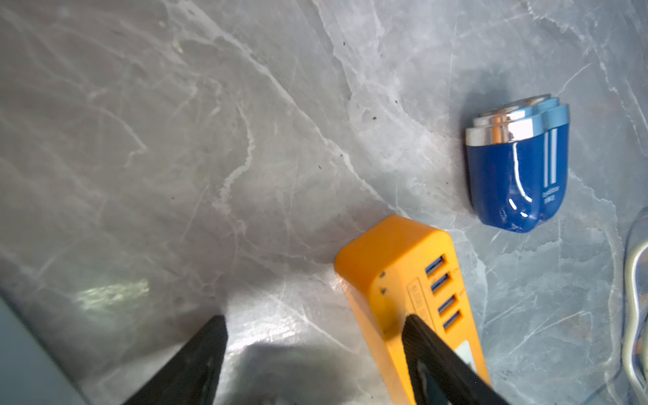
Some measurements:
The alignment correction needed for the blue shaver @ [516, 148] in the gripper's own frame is 103 mm right and 57 mm up.
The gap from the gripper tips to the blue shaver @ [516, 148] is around 129 mm.
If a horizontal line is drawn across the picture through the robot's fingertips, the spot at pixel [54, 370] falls below it.
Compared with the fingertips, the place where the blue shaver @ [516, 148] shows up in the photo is higher.
